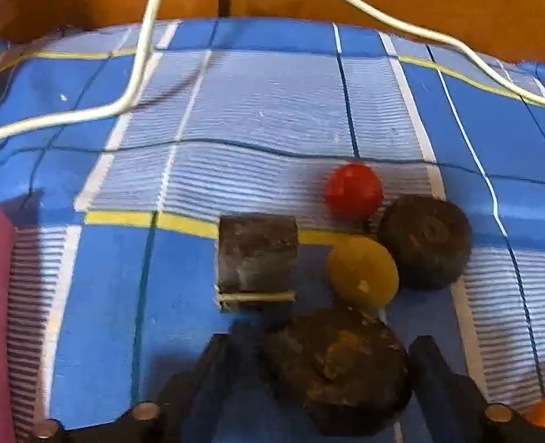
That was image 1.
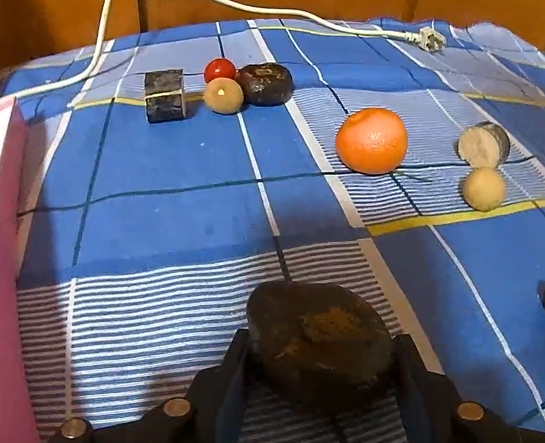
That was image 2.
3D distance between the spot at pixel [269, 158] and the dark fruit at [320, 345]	0.131 m
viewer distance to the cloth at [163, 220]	0.167 m
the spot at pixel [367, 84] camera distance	0.288 m
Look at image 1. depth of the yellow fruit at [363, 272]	0.124 m
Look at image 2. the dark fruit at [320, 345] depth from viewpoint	0.099 m
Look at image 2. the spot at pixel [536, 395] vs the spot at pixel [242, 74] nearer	the spot at pixel [536, 395]
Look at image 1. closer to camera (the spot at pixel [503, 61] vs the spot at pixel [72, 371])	the spot at pixel [72, 371]
